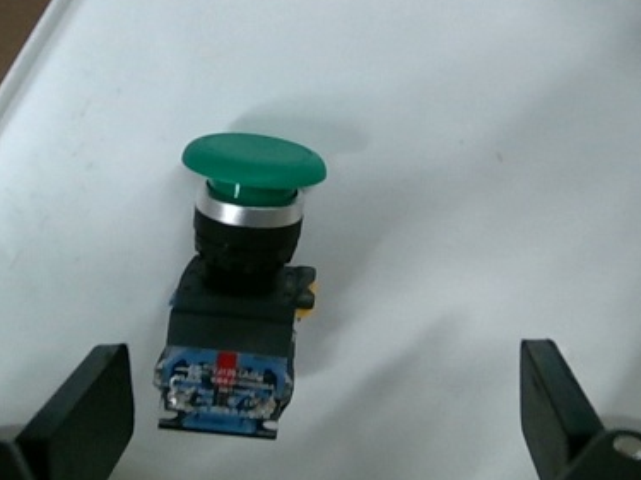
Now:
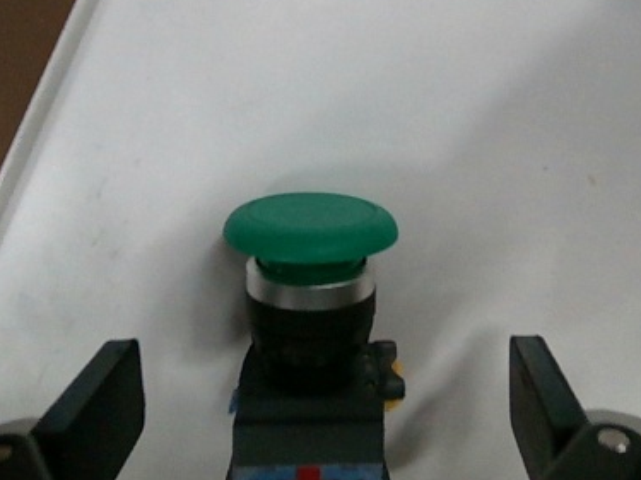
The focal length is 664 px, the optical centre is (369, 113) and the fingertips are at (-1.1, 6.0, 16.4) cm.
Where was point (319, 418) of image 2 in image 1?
[241, 315]
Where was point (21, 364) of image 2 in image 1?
[0, 247]
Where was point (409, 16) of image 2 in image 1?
out of view
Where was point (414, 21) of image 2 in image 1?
[367, 4]
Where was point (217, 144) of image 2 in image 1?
[188, 83]
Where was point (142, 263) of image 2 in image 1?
[112, 175]
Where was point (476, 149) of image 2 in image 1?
[404, 117]
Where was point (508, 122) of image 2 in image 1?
[435, 99]
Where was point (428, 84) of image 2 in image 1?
[371, 58]
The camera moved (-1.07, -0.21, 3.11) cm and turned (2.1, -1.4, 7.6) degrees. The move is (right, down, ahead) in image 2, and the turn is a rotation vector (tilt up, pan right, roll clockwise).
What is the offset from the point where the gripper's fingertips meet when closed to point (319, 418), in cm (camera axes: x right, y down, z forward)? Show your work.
Same point in image 1: (241, 315)
Lens distortion: small
Without the rotation = (241, 315) rotated by (-2.1, 1.4, -7.6) degrees = (286, 355)
Disparity in y = 355 - 418 = -63 px
Pixels from centre = 355 - 113 = 242 px
Depth = (focal length * move down - pixels from centre * move ahead) / disparity = (664 * (-0.21) - 242 * 3.11) / (-63) = (-139.44 - 752.62) / (-63) = -892.06 / (-63) = 14.2 cm
Right of the camera = (x - centre x) * depth / focal length = (319 - 369) * 14.2 / 664 = -1.1 cm
Down from the camera = (y - centre y) * depth / focal length = (418 - 113) * 14.2 / 664 = 6.5 cm
From the fingertips = (right, down, depth) - fingertips = (-1.1, 6.5, 14.2) - (-1.1, 6.0, 16.4) = (0.0, 0.5, -2.2) cm
Between the fingers? yes
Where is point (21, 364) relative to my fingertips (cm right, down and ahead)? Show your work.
Same point in image 1: (0, 247)
Lens distortion: small
Without the rotation = (0, 247) rotated by (-2.1, 1.4, -7.6) degrees = (40, 317)
Disparity in y = 317 - 364 = -47 px
Pixels from centre = 317 - 113 = 204 px
Depth = (focal length * move down - pixels from centre * move ahead) / disparity = (664 * (-0.21) - 204 * 3.11) / (-47) = (-139.44 - 634.44) / (-47) = -773.88 / (-47) = 16.5 cm
Right of the camera = (x - centre x) * depth / focal length = (21 - 369) * 16.5 / 664 = -8.6 cm
Down from the camera = (y - centre y) * depth / focal length = (364 - 113) * 16.5 / 664 = 6.2 cm
From the fingertips = (right, down, depth) - fingertips = (-8.6, 6.2, 16.5) - (-1.1, 6.0, 16.4) = (-7.5, 0.2, 0.1) cm
Between the fingers? no
